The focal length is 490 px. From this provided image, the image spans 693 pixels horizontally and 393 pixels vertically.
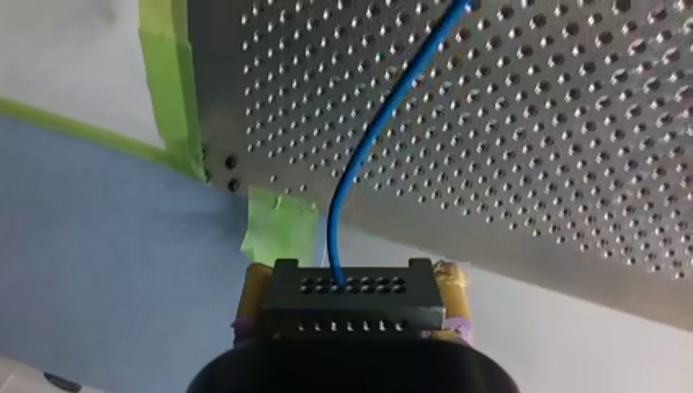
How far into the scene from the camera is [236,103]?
41.1 cm

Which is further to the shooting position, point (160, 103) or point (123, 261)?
point (123, 261)

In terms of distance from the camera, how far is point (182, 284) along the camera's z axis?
629 millimetres

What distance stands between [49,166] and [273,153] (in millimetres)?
290

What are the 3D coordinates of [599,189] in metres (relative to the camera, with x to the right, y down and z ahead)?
(0.190, -0.016, 0.375)

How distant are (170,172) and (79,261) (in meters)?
0.235

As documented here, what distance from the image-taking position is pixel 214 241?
57.5 centimetres

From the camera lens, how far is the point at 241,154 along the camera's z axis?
0.453 m

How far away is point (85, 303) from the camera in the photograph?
693 millimetres

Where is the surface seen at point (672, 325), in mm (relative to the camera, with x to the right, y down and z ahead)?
(298, 105, 453)

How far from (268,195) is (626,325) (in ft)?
1.207

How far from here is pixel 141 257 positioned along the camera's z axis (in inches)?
24.27

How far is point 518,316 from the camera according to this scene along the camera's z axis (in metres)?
0.515

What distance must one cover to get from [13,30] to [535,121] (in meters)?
0.442

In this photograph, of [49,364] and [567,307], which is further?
[49,364]

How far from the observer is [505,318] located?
0.523m

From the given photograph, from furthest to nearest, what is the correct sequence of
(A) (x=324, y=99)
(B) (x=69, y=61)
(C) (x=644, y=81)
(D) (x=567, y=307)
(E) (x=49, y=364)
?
(E) (x=49, y=364), (D) (x=567, y=307), (B) (x=69, y=61), (A) (x=324, y=99), (C) (x=644, y=81)
